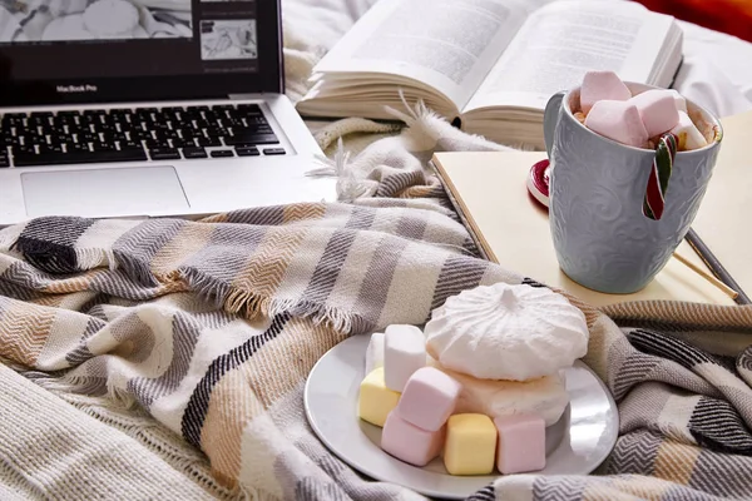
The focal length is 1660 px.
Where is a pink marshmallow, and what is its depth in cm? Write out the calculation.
Position in the image: (429, 398)
Endpoints: (410, 422), (446, 375)
Size in the image = sqrt((446 - 410)**2 + (422 - 375)**2) = 59 px
Real size ~ 2.9 cm
Distance = focal length * real size / size in the image = 1660 * 2.9 / 59 = 81.6 cm
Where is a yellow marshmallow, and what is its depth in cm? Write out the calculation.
Position in the image: (470, 445)
Endpoints: (468, 474), (471, 415)
Size in the image = sqrt((471 - 468)**2 + (474 - 415)**2) = 59 px
Real size ~ 2.9 cm
Distance = focal length * real size / size in the image = 1660 * 2.9 / 59 = 81.6 cm
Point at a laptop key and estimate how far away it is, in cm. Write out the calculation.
Position in the image: (78, 157)
Endpoints: (13, 160), (146, 154)
Size in the image = sqrt((146 - 13)**2 + (160 - 154)**2) = 133 px
Real size ~ 8.9 cm
Distance = focal length * real size / size in the image = 1660 * 8.9 / 133 = 111.1 cm
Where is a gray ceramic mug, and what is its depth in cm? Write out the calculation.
Position in the image: (617, 198)
Endpoints: (622, 293), (629, 83)
Size in the image = sqrt((629 - 622)**2 + (293 - 83)**2) = 210 px
Real size ~ 11.7 cm
Distance = focal length * real size / size in the image = 1660 * 11.7 / 210 = 92.5 cm
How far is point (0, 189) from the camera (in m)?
1.07
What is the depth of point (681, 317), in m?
0.92
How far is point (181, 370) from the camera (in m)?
0.88
